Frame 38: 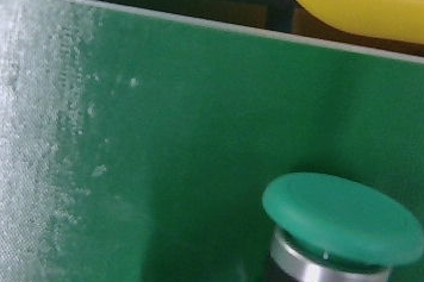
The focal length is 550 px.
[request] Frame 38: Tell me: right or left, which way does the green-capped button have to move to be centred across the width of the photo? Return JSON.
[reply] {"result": "left"}
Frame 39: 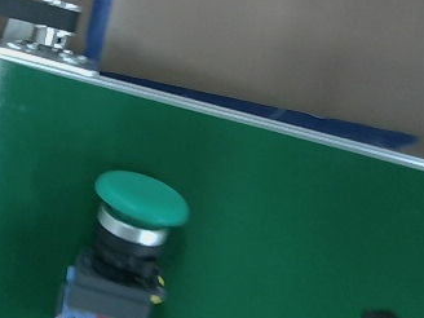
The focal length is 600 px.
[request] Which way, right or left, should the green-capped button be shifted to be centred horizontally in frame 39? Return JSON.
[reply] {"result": "right"}
